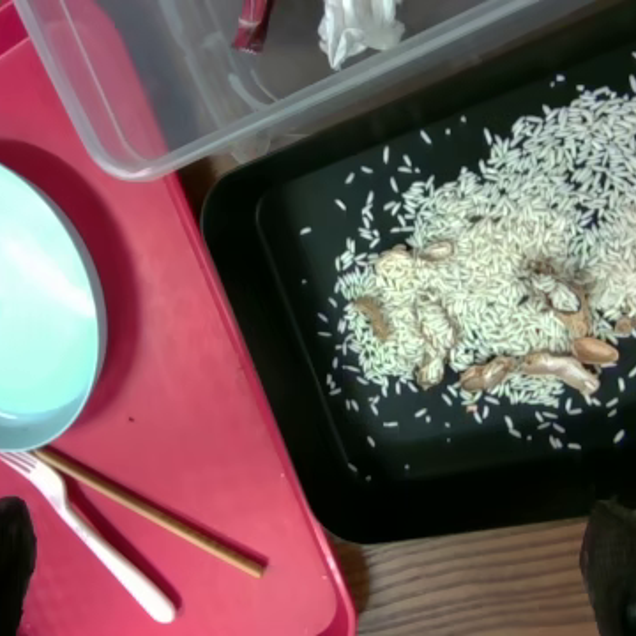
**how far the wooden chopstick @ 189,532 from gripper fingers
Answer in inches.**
11.3 inches

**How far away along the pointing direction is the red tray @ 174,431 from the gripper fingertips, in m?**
0.209 metres

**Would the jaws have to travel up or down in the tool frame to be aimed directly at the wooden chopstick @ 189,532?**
down

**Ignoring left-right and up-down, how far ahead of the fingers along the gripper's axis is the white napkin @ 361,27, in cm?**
18.1 centimetres

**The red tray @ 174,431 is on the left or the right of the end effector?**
left

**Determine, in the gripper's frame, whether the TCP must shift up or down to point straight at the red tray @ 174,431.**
down

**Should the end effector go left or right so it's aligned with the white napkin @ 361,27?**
right

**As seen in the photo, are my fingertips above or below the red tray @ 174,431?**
below

